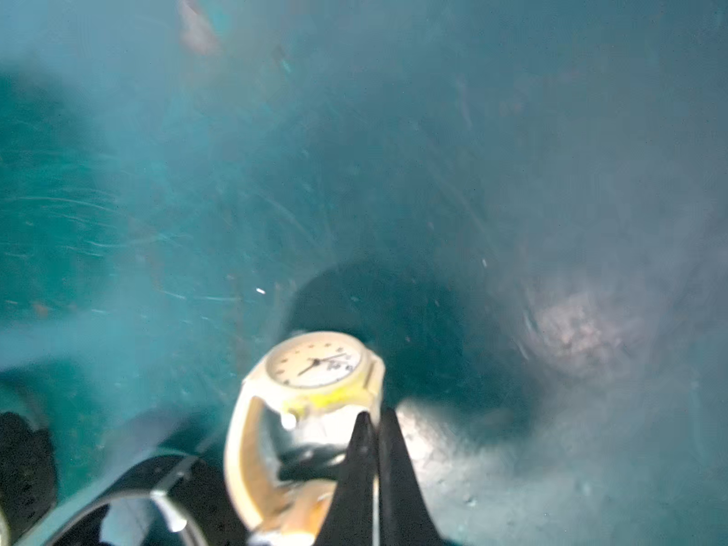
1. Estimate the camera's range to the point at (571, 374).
99 millimeters.
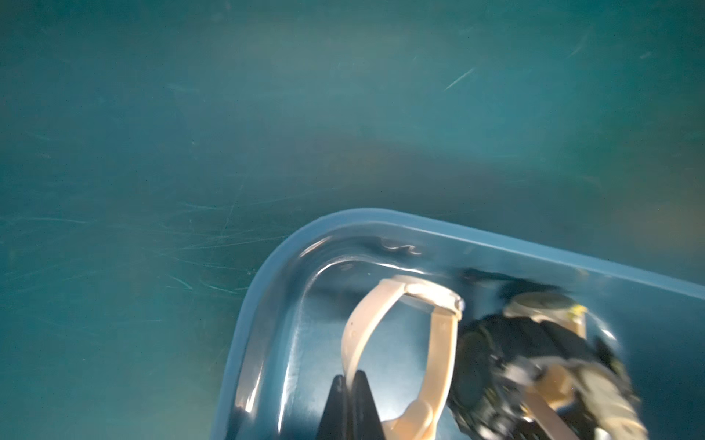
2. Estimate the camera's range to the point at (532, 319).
128 millimeters.
